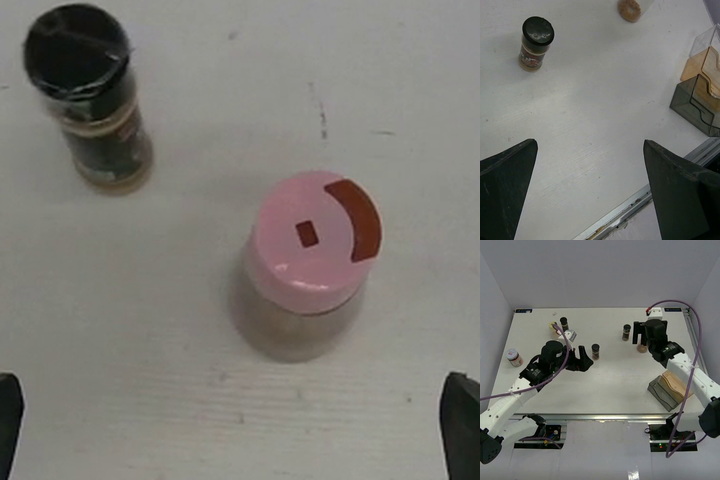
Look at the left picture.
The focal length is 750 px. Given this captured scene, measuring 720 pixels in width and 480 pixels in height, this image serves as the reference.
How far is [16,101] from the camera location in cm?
40.2

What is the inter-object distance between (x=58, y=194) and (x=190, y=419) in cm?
13.2

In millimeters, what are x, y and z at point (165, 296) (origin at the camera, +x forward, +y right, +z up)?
(372, -36, -29)

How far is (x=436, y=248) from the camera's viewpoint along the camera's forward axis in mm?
382

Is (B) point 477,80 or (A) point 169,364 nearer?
(A) point 169,364

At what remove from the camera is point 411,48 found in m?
0.42

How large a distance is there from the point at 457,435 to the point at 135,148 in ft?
0.82

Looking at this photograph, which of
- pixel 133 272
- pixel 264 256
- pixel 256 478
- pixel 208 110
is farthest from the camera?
pixel 208 110

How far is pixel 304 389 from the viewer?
359 millimetres

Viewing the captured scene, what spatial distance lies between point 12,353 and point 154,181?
0.11m

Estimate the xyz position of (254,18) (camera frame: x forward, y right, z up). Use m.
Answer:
(0.421, 0.008, 0.119)

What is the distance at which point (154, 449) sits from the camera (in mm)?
349

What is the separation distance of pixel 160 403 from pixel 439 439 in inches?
5.32

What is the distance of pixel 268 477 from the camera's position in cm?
34.6

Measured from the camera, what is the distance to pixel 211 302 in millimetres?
371

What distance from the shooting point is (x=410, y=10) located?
424mm

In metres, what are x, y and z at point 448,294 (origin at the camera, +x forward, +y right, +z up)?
(0.375, 0.105, -0.028)

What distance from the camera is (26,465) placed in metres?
0.34

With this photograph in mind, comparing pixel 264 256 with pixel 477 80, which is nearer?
pixel 264 256

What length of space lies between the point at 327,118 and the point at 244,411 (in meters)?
0.16

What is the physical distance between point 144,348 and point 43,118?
133 millimetres

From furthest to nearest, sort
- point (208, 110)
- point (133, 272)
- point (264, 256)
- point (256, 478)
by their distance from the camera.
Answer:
point (208, 110), point (133, 272), point (256, 478), point (264, 256)
